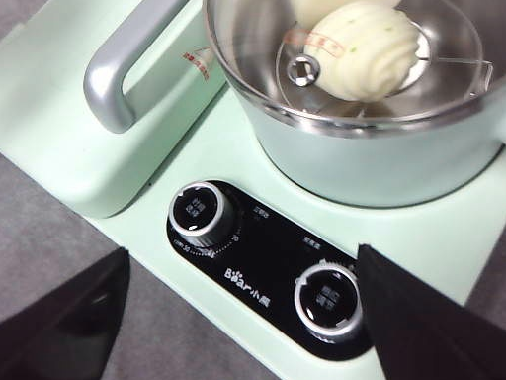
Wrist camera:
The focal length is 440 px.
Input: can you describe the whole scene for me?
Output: a pale green kitchen appliance sits on a grey surface, with a black control panel and two round knobs on the front. a metal pot with a pale green outside rests on it, holding a whitish ridged bun on a wire rack. dark gripper fingers poke in at the lower left and right.
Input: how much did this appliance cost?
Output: there's no way to tell the price from the photo.
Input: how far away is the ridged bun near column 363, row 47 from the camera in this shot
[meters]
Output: Approx. 0.22 meters
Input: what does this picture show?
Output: it's a close view of a mint green countertop cooker with two knobs and a pot that has a pale bun inside.
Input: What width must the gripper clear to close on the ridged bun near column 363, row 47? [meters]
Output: Approx. 0.06 meters
